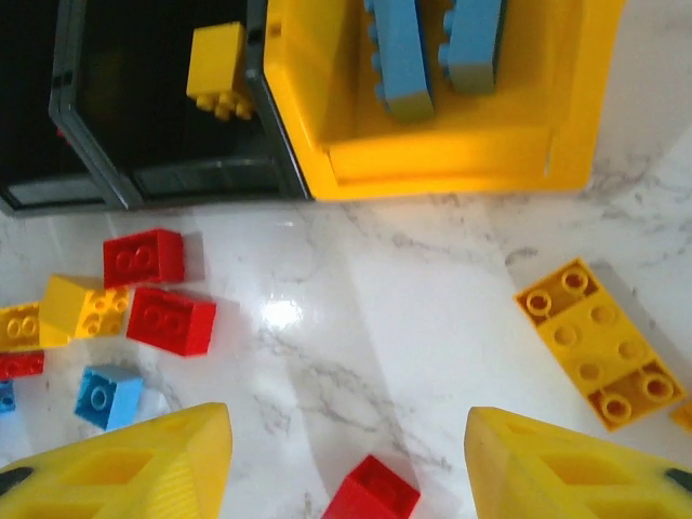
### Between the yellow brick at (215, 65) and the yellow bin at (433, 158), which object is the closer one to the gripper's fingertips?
the yellow bin

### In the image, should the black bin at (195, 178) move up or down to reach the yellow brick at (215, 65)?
up

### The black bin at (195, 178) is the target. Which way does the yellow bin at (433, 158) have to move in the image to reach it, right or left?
left

